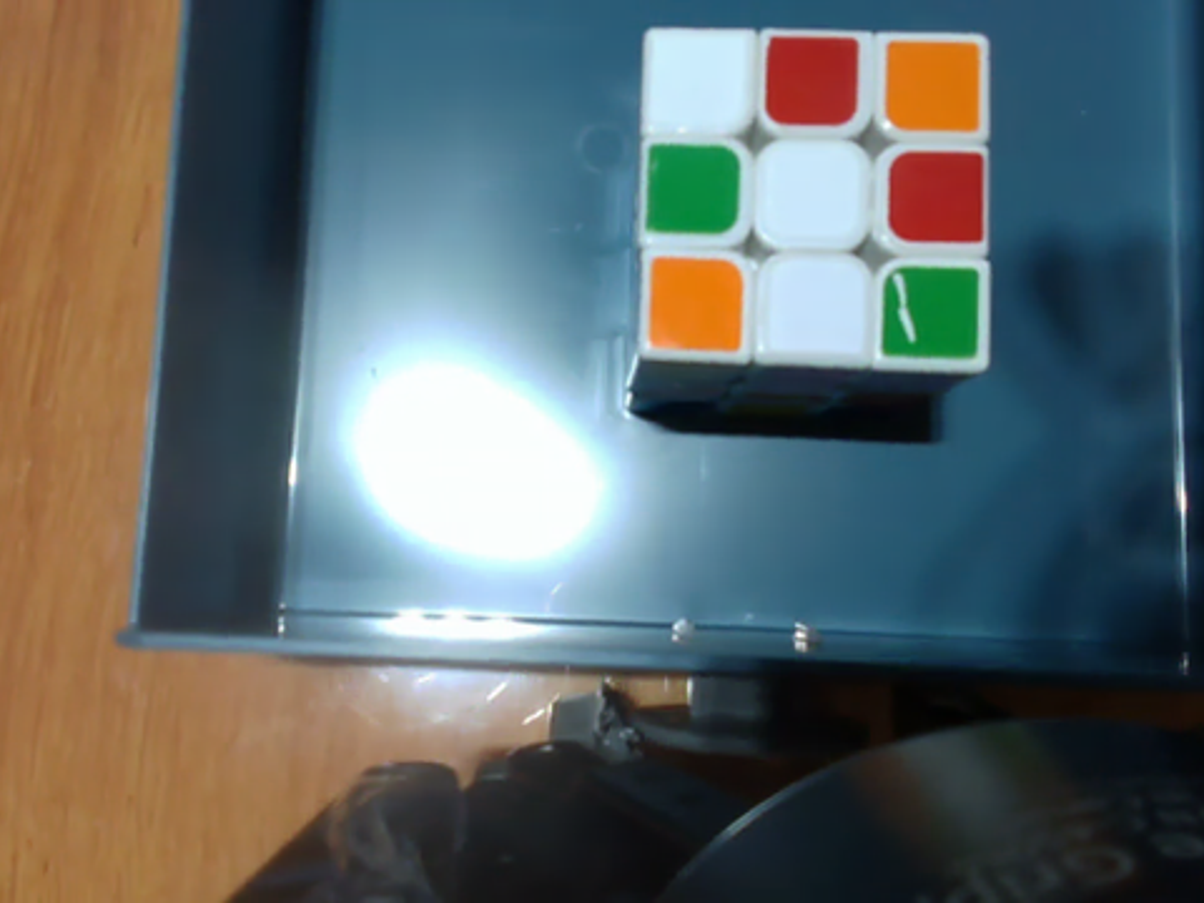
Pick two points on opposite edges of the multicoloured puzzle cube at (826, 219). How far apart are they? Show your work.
True size: about 5.5 cm
Endpoints: (638, 219), (989, 219)
Apparent size = 989 - 638 = 351 px
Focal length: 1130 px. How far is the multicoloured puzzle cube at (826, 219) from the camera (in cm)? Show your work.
Distance = focal length * true size / apparent size = 1130 * 5.5 / 351 = 17.7 cm
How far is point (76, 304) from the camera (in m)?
0.243
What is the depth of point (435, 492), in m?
0.233
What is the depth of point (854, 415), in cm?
23.3
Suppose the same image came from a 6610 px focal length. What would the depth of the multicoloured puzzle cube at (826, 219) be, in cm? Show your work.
Distance = focal length * true size / apparent size = 6610 * 5.5 / 351 = 103.6 cm
